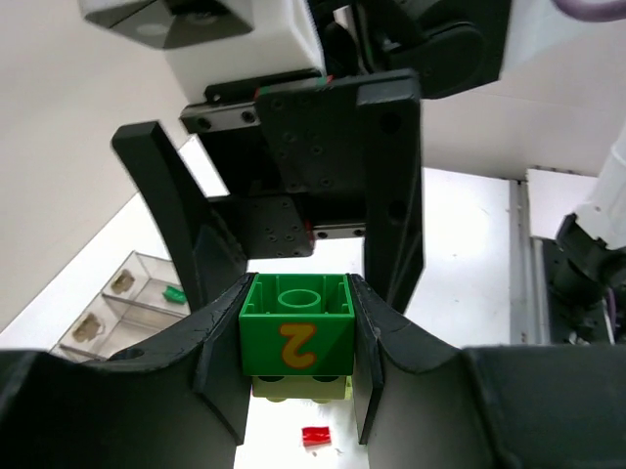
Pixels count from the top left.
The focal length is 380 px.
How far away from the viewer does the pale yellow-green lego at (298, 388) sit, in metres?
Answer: 0.118 m
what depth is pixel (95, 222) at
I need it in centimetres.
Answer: 67.4 cm
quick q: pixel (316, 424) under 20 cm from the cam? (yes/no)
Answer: No
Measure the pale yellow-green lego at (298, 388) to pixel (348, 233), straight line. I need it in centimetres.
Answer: 10.5 cm
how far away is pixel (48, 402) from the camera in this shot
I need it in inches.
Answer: 1.5 in
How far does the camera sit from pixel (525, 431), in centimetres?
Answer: 2.9 cm
